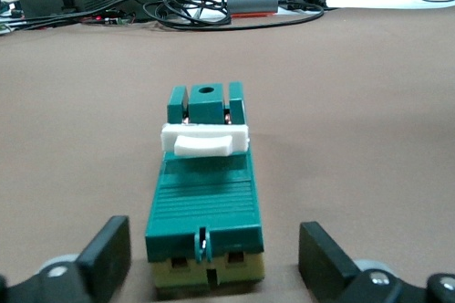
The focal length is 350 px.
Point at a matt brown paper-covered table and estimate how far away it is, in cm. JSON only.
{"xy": [389, 127], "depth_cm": 24.4}
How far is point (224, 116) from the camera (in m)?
0.188
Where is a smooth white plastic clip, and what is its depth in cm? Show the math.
Pixel: (204, 139)
Edge pixels: (161, 139), (248, 141)
Size in the image = sqrt((248 - 161)**2 + (141 - 139)**2) = 87 px
True size ~ 3.8 cm
Distance = focal length * true size / size in the image = 350 * 3.8 / 87 = 15.3 cm
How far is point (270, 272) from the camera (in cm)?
14.3
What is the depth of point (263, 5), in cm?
63.0
